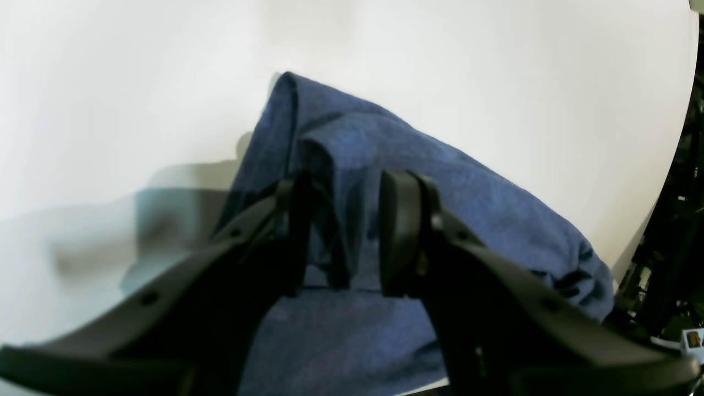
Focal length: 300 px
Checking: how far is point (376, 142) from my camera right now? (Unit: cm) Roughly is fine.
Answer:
14 centimetres.
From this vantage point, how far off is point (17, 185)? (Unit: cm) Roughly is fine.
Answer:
9 centimetres.
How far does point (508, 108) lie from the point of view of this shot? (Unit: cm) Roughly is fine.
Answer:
22 centimetres.
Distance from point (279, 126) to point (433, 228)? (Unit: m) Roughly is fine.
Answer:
0.08 metres.
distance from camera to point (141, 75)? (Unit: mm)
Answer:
100 millimetres.
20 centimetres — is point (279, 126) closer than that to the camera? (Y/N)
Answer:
Y.
